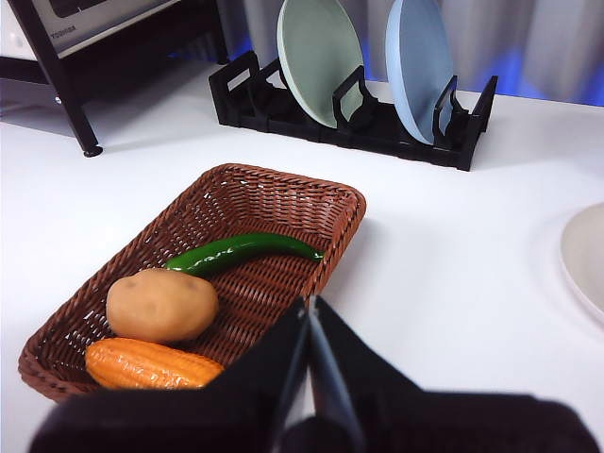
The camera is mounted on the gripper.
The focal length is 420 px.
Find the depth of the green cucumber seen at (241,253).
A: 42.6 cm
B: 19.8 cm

A

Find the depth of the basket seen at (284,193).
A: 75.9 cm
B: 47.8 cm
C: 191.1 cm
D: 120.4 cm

B

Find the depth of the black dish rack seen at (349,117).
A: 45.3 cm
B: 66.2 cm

B

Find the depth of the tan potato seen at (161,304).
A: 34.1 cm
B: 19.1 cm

A

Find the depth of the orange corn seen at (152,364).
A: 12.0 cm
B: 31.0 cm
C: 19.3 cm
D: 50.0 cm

B

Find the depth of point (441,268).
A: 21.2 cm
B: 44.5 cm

B

